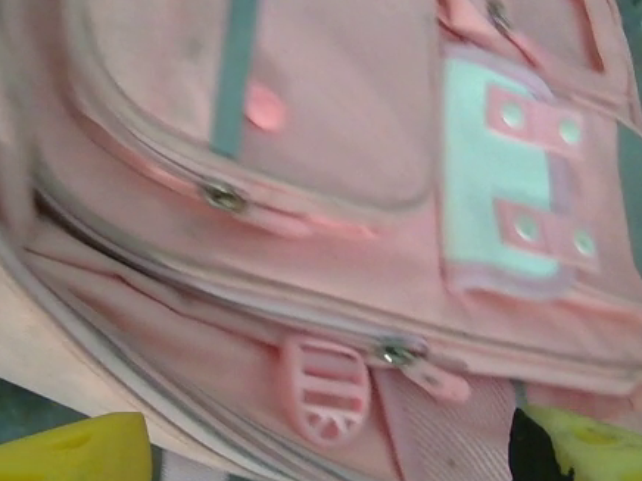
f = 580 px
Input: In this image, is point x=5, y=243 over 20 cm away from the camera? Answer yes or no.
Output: No.
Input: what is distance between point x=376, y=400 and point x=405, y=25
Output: 15.8 cm.
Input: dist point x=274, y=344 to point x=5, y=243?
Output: 9.2 cm.
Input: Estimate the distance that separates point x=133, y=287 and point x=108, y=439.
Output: 10.0 cm.
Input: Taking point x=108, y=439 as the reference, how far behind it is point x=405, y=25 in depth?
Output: 16.8 cm.
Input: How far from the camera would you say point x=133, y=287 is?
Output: 17.7 cm.
